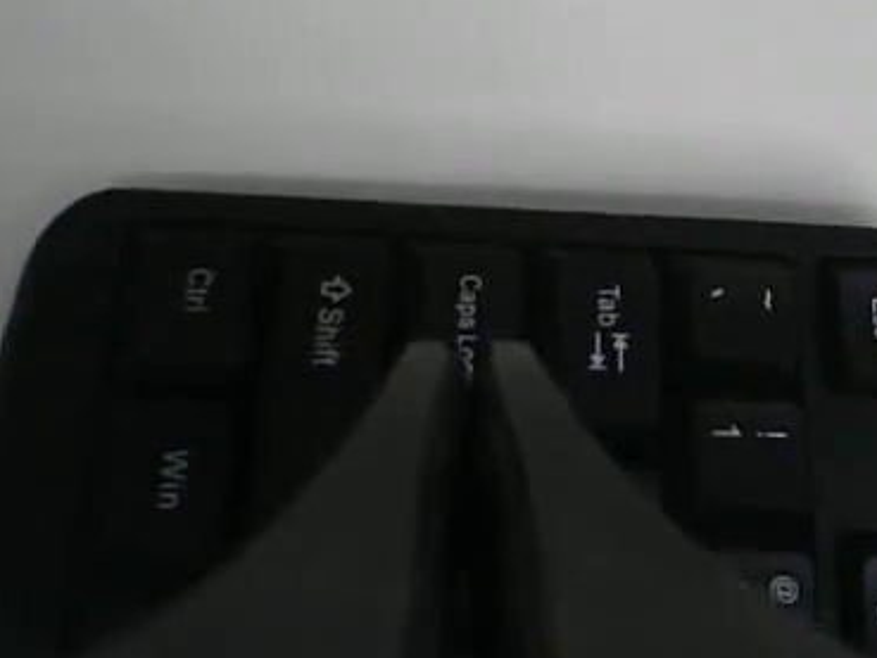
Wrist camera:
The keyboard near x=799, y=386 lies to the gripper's right.
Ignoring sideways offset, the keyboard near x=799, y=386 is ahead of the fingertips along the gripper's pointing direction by 3.7cm.
